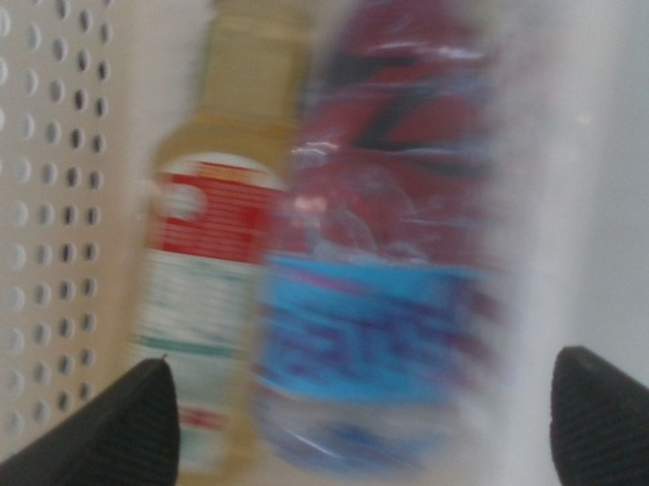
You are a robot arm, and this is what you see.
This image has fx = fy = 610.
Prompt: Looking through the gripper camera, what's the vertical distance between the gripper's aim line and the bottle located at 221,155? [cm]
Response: up by 1.8

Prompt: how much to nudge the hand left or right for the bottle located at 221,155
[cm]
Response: left by 5.1

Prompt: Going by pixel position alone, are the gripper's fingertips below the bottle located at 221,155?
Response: yes

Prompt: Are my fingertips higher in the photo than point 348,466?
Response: yes

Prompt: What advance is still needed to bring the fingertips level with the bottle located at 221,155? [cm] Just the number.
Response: 13.3

